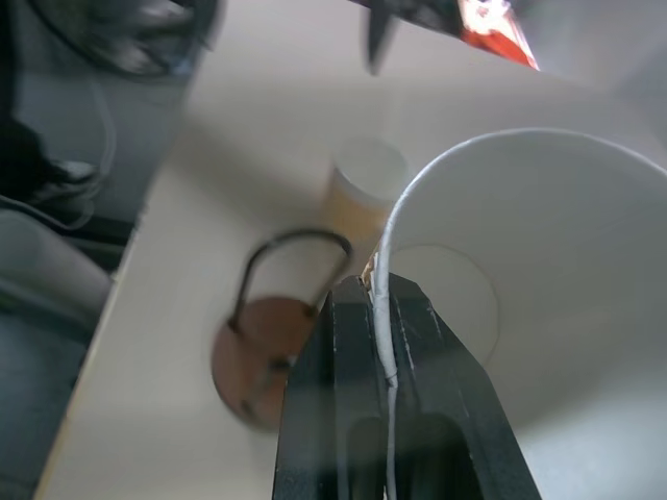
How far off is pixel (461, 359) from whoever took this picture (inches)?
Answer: 2.5in.
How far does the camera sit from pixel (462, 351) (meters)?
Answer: 0.064m.
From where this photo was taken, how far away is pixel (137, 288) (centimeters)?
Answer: 31.5cm.
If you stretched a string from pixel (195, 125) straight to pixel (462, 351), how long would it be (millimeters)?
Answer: 413mm.
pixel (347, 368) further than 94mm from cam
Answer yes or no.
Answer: No.
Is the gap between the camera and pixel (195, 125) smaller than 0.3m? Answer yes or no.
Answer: No.
